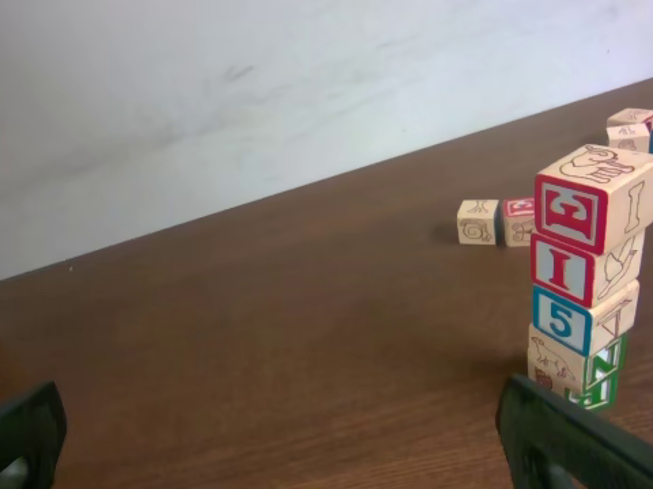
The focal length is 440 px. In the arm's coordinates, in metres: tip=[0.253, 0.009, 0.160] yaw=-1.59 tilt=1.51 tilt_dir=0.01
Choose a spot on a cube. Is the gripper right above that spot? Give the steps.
Cube: at (599, 185)
Spot straight below the gripper: below the image
Gap right in the image ≈ 0.113 m
Gap up in the image ≈ 0.084 m
Image right, in the arm's axes = (cos(yaw), sin(yaw)) = (cos(-1.59), sin(-1.59)) = (-0.019, -1.000)
Image up, in the arm's axes = (-sin(yaw), cos(yaw)) = (1.000, -0.019)
Move = gap right · image right + gap up · image up = 0.113 · (-0.019, -1.000) + 0.084 · (1.000, -0.019) = (0.082, -0.115) m
New position = tip + move = (0.253, 0.009) + (0.082, -0.115) = (0.335, -0.106) m
Length of the move = √(0.082² + (-0.115)²) = 0.141 m
Lined up (within 0.02 m)? 0.141 ≥ 0.02, so no
